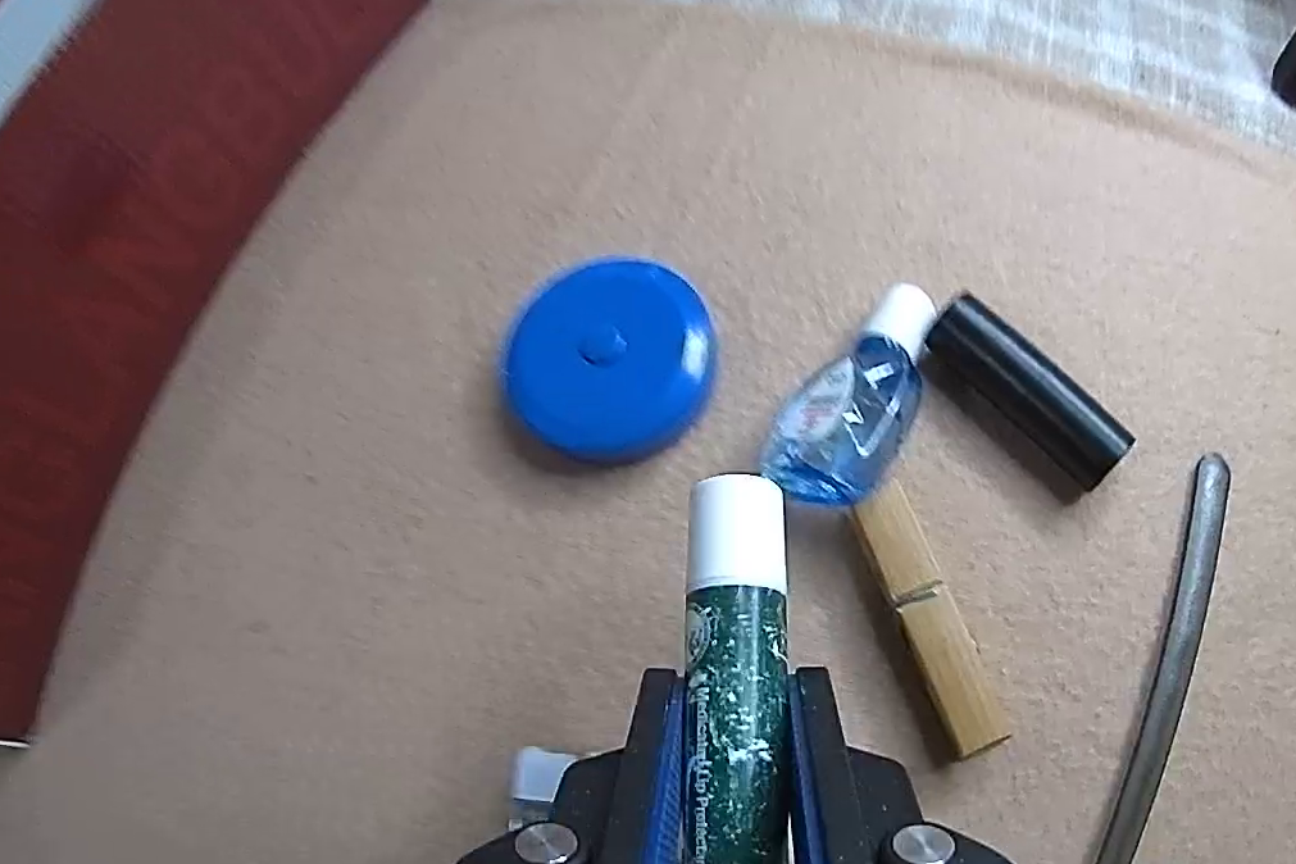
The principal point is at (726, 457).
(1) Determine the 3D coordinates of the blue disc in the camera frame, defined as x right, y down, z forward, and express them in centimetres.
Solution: -2.7, -3.0, 17.6
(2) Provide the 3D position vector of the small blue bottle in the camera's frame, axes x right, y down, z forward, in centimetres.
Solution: 2.1, -1.0, 15.3
